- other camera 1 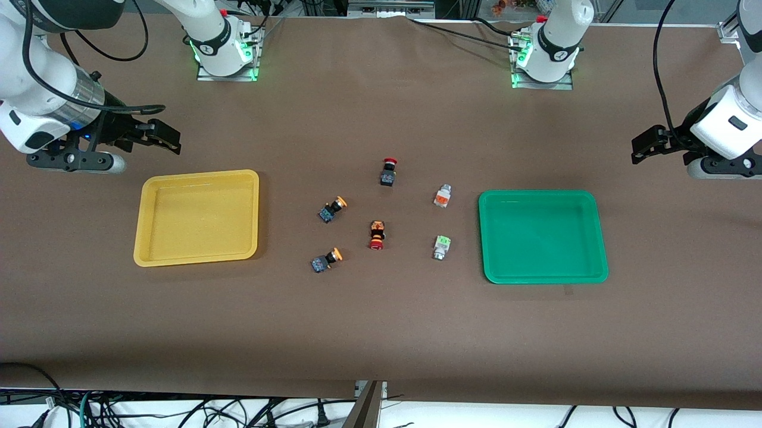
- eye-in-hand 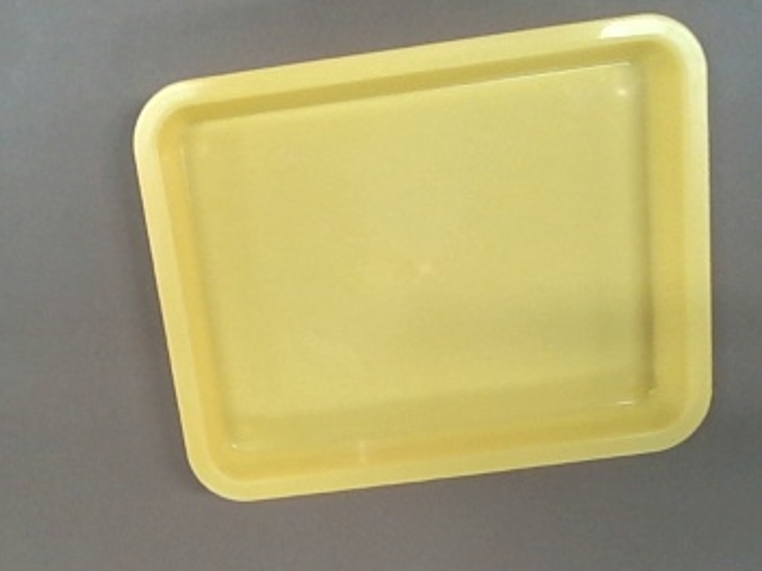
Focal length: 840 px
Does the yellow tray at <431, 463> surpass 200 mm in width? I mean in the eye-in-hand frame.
Yep.

